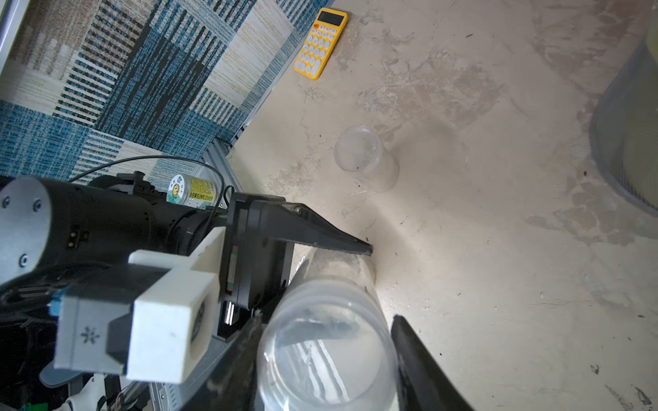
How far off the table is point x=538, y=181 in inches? 0.0 inches
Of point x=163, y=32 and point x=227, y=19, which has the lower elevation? point x=227, y=19
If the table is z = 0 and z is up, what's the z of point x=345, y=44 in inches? 0.0 inches
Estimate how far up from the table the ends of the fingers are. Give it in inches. 12.2 inches
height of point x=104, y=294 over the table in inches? 14.3 inches
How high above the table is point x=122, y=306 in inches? 14.1 inches
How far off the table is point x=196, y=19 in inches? 7.0 inches
